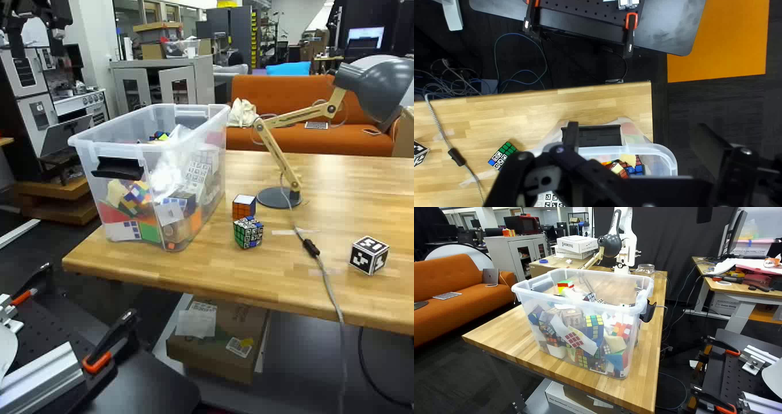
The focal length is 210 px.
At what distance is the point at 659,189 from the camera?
0.292 ft

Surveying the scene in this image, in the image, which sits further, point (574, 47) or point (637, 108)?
point (574, 47)

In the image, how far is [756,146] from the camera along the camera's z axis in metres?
1.415

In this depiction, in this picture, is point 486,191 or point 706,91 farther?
point 706,91

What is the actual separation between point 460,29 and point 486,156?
98.6cm

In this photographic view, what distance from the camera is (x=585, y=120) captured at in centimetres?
63.4

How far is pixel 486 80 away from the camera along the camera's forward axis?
4.436ft

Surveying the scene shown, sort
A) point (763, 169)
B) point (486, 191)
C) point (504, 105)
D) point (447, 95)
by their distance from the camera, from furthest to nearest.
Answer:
point (447, 95), point (486, 191), point (504, 105), point (763, 169)

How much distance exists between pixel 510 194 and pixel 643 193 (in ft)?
0.168

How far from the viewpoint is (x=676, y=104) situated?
1.370 meters

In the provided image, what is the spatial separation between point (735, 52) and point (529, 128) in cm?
127.6

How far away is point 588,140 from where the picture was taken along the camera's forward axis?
38.1cm

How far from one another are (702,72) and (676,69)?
168mm

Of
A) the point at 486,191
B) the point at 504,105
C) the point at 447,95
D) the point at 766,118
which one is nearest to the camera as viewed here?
the point at 504,105

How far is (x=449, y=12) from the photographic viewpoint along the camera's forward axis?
1239 millimetres

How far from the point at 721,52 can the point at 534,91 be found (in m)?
1.172

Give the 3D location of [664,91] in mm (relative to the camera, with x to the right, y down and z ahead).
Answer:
(428, -83, 1356)

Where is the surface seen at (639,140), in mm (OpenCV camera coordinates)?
(78, 67, 395)

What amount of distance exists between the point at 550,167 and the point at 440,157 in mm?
722

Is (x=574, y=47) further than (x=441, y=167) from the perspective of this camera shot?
Yes

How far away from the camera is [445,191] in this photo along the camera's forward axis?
676 millimetres

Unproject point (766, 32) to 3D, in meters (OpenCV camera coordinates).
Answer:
(0.997, -0.424, 1.246)

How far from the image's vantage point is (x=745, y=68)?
129.9cm
